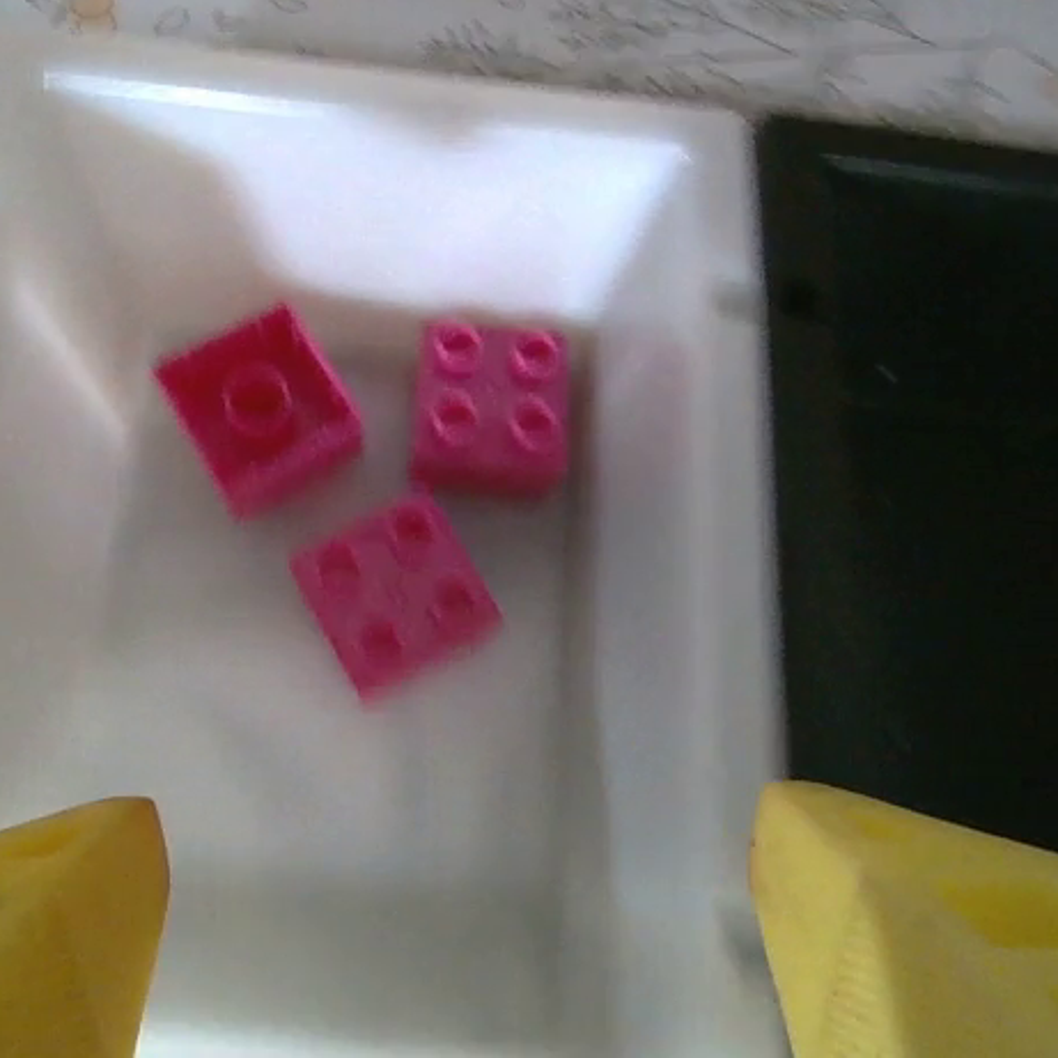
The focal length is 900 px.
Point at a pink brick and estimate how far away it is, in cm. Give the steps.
Pixel: (395, 593)
Opposite edges: (325, 632), (468, 554)
Size in the image = √((468 - 325)² + (632 - 554)²) = 163 px
Real size ≈ 3.1 cm
Distance = focal length × real size / size in the image = 900 × 3.1 / 163 = 17.1 cm
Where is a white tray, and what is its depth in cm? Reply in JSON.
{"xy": [487, 864], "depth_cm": 17.9}
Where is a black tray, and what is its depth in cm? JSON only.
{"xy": [962, 547], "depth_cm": 20.6}
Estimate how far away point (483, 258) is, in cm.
16.7
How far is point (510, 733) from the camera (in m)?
0.187
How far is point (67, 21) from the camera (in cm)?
22.9
